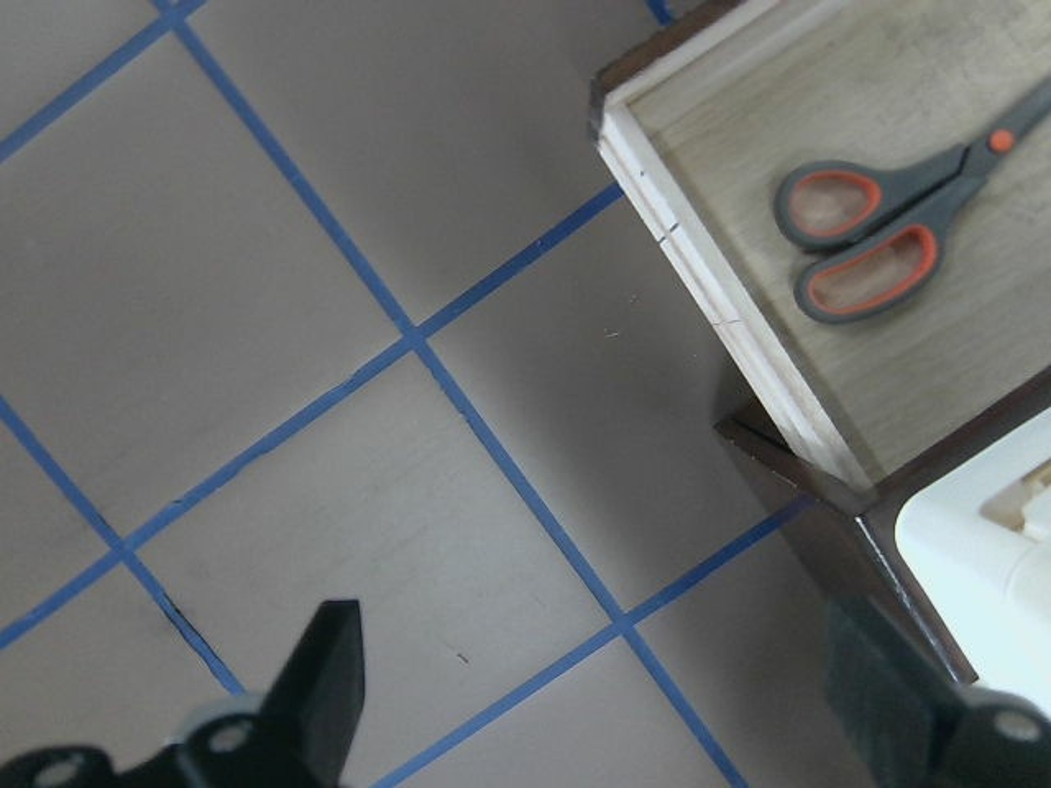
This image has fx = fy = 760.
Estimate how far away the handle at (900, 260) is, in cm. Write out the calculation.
True size ~ 3.2 cm
Edges: (883, 230), (918, 290)
Size in the image = sqrt((918 - 883)**2 + (290 - 230)**2) = 69 px
Distance from the camera = focal length * true size / size in the image = 760 * 3.2 / 69 = 35.2 cm
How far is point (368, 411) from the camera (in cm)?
49.1
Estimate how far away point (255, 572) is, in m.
0.50
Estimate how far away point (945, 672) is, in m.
0.33
